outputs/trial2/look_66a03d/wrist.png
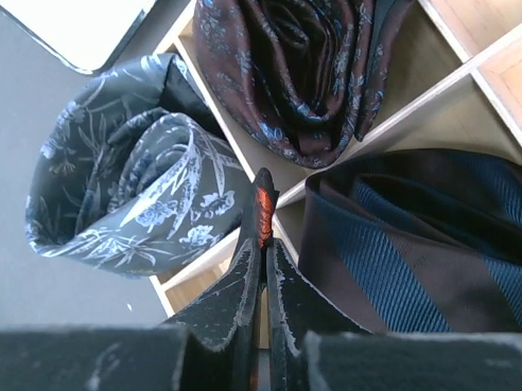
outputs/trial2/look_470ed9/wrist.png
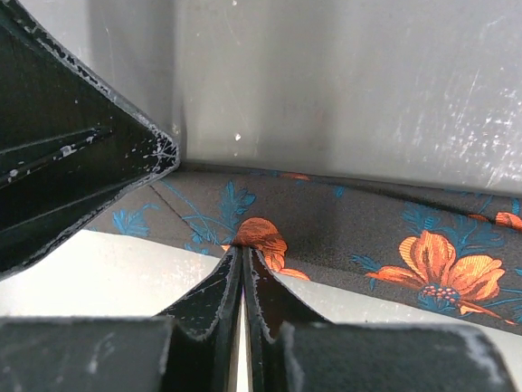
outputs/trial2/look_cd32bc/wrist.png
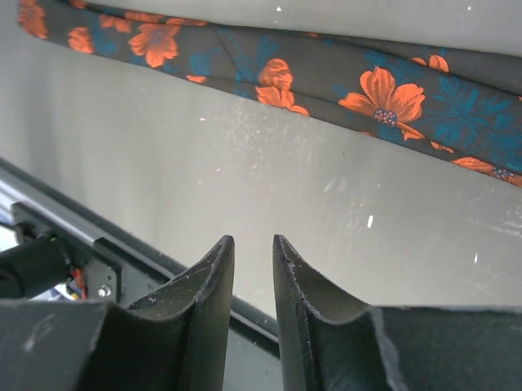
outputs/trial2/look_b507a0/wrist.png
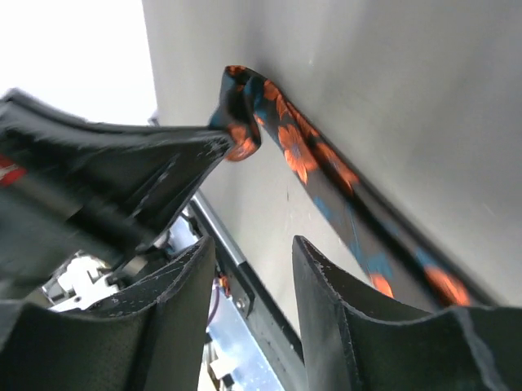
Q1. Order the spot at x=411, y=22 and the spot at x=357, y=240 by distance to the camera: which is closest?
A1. The spot at x=411, y=22

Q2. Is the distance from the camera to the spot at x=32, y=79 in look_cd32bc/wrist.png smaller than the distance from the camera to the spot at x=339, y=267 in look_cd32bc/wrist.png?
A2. No

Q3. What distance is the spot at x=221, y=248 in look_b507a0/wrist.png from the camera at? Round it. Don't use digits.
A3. Forty-seven centimetres

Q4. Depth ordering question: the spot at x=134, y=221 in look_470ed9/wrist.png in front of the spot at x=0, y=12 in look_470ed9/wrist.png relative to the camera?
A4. No

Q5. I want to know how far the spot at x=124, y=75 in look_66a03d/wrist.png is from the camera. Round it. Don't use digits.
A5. Twenty-four centimetres

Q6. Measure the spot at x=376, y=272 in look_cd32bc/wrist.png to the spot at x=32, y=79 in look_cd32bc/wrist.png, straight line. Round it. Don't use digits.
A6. Thirty-eight centimetres

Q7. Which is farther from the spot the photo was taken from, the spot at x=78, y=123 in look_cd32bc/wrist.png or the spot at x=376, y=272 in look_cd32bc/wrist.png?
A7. The spot at x=78, y=123 in look_cd32bc/wrist.png

